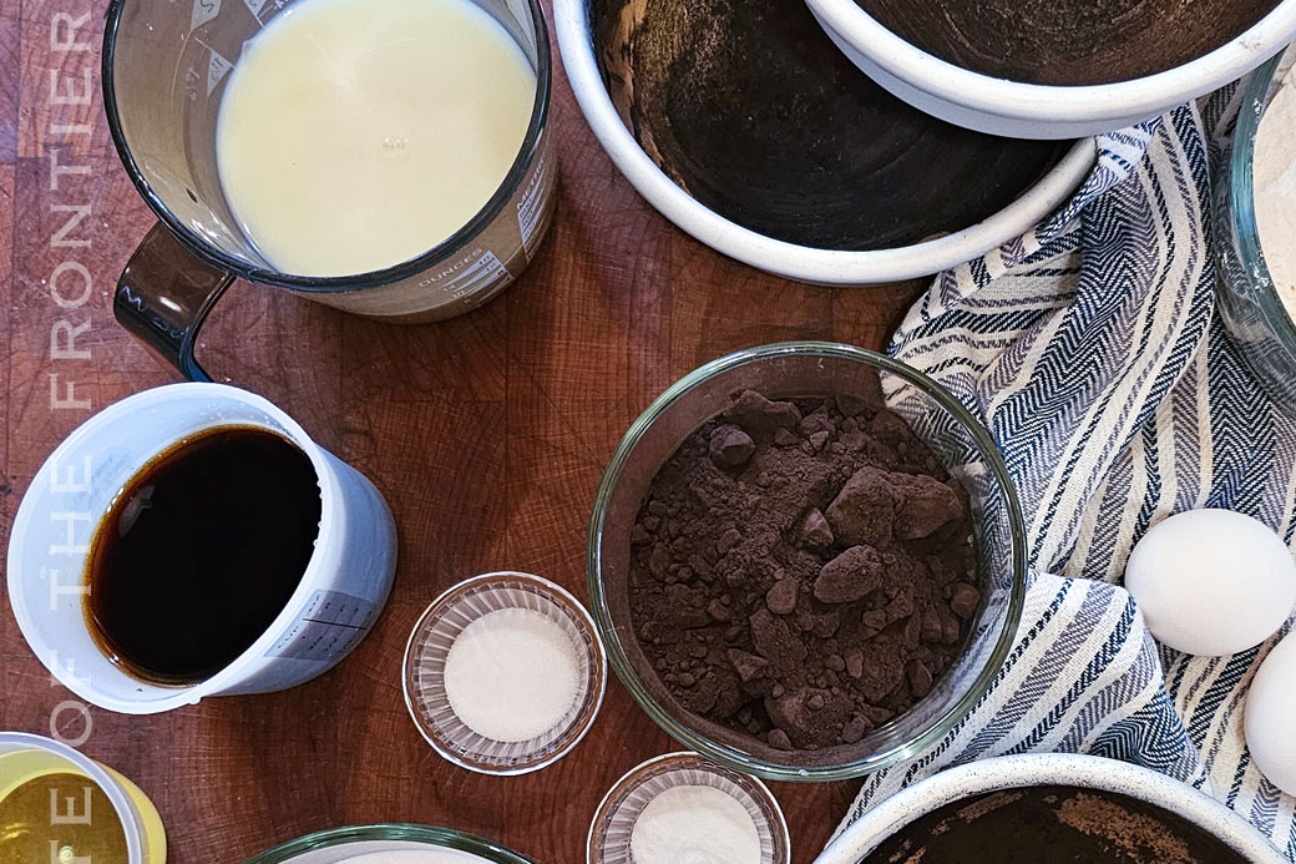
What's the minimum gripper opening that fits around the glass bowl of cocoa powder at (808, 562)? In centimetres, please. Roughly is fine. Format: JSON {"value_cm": 14}
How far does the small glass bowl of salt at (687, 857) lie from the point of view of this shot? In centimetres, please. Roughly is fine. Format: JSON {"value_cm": 65}
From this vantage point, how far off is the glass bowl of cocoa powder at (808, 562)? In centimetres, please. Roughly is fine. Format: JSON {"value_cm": 60}
